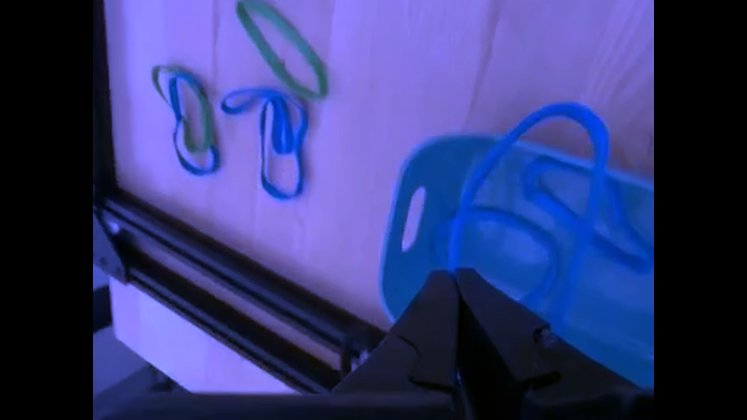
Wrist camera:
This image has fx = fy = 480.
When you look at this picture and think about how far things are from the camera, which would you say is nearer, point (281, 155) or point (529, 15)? Point (529, 15)
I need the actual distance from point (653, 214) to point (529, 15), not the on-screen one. 0.105 m
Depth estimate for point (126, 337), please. 0.516 m
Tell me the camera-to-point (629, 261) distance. 0.212 m
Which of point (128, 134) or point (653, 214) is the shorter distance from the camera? Point (653, 214)
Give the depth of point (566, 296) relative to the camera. 0.234 m
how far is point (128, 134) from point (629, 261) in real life 0.379 m
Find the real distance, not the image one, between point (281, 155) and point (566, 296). 0.195 m
